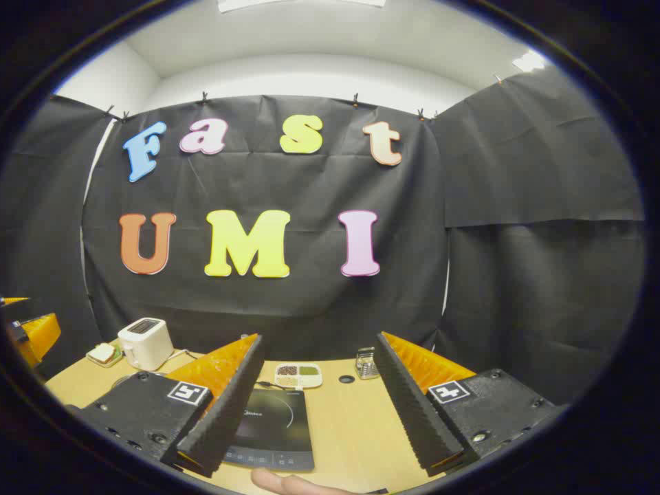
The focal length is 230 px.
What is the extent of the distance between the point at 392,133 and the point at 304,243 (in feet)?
2.54

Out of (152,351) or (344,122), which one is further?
(344,122)

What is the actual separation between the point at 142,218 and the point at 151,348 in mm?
637

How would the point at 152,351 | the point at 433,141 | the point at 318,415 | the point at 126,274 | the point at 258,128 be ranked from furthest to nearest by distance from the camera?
the point at 433,141 → the point at 258,128 → the point at 126,274 → the point at 152,351 → the point at 318,415

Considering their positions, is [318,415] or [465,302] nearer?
[318,415]

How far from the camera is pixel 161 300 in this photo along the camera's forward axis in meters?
0.73

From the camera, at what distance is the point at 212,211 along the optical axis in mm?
827

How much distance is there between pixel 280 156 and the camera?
0.89 metres

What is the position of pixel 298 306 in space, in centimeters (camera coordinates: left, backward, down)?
(12.7, -87.6, 27.7)

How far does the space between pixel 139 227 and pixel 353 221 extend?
3.148ft

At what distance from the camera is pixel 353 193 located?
3.033ft

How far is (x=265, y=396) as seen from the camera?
1.518 feet

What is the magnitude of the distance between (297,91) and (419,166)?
2.655 ft

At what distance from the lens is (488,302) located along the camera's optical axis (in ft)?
2.21

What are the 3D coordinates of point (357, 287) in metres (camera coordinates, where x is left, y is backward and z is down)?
(-0.117, -0.907, 0.189)

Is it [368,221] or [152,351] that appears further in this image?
[368,221]

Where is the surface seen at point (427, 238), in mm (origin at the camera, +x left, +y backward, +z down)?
(-446, -940, -46)

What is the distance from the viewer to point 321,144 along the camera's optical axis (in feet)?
3.01

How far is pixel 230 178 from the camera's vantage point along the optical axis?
851mm

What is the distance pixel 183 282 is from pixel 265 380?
561 mm

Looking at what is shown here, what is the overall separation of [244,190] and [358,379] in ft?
3.09

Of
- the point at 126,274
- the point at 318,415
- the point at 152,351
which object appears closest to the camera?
the point at 318,415

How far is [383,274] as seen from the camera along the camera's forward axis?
92.2 cm
